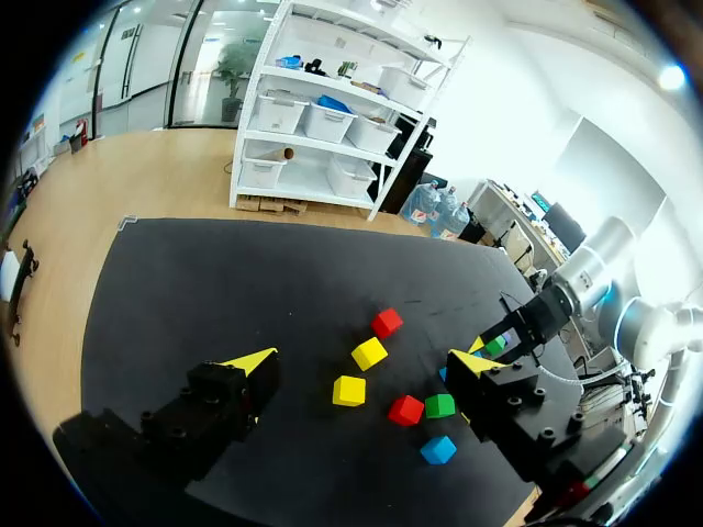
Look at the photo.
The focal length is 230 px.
Query: Farther one, point (506, 327) or point (312, 376)?
Result: point (506, 327)
Query: How far back from the lens is point (403, 208) in feet?
Result: 7.3 ft
Query: Please compare point (335, 148) and point (386, 240) and say which is nearer to the camera.
Result: point (386, 240)
Query: Give the depth of point (376, 74) relative to the camera. Report lengths in feet.
Result: 4.3 ft
Query: Under 2 ft from the camera, point (178, 179)?
Result: no
